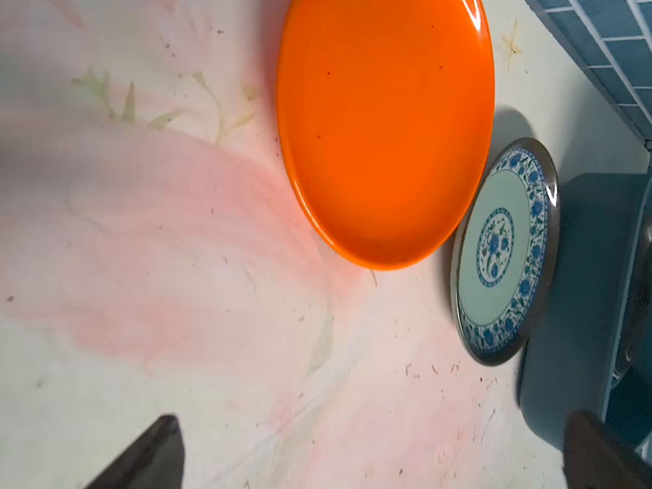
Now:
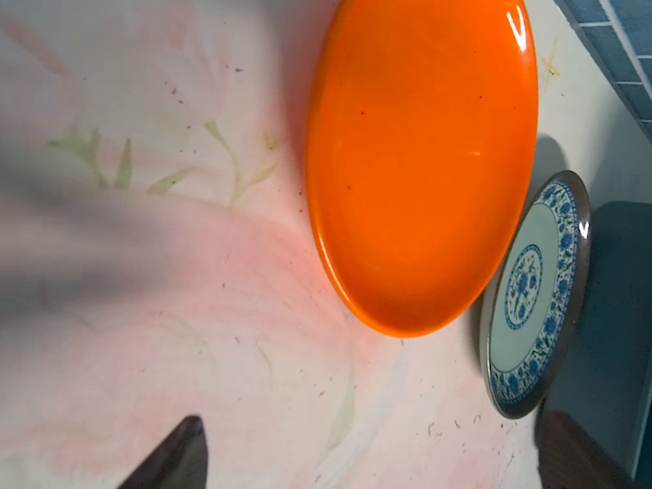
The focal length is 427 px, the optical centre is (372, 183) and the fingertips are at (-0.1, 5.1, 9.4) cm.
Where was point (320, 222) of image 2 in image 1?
[293, 165]
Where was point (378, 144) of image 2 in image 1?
[344, 100]
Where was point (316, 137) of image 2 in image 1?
[286, 91]
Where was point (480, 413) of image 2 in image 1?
[458, 363]
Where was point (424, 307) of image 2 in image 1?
[394, 246]
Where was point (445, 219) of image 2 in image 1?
[411, 172]
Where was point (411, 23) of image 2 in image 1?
out of view
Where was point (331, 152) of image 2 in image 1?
[301, 105]
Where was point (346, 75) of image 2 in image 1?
[311, 39]
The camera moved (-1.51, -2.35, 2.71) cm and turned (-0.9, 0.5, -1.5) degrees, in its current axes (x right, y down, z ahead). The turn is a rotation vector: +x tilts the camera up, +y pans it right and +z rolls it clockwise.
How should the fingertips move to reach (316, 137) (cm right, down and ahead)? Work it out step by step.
In image 1: (286, 91)
Lens distortion: small, but non-square pixels can throw off triangulation
Depth by eye ~ 12.2 cm
Right of the camera = (x - centre x) * depth / focal length = (316 - 372) * 12.2 / 427 = -1.6 cm
Down from the camera = (y - centre y) * depth / focal length = (137 - 183) * 12.2 / 427 = -1.3 cm
From the fingertips = (right, down, depth) - fingertips = (-1.6, -1.3, 12.2) - (-0.1, 5.1, 9.4) = (-1.5, -6.4, 2.8) cm
Would closing now pinch that exact spot? no
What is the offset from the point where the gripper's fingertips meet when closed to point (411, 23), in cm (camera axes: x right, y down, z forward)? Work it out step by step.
In image 1: out of view, so can't triangulate
Depth by eye ~ 15.8 cm
Right of the camera ~ 1.4 cm
Down from the camera ~ -5.6 cm
From the fingertips = (right, down, depth) - fingertips = (1.4, -5.6, 15.8) - (-0.1, 5.1, 9.4) = (1.5, -10.7, 6.4) cm
Would closing now pinch that exact spot? no
